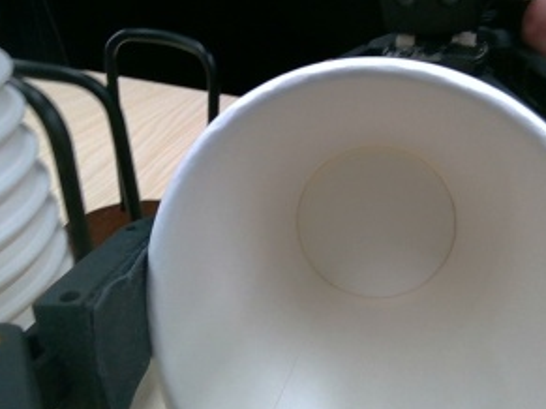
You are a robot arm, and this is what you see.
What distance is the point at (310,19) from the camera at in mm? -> 1091 mm.
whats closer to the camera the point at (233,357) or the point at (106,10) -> The point at (233,357).
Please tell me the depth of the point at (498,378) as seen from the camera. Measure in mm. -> 78 mm.
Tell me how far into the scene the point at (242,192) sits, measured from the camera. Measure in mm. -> 89 mm.
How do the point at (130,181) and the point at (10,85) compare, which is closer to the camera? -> The point at (10,85).
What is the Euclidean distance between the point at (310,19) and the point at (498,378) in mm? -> 1145 mm.
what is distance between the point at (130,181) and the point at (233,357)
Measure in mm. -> 117 mm.
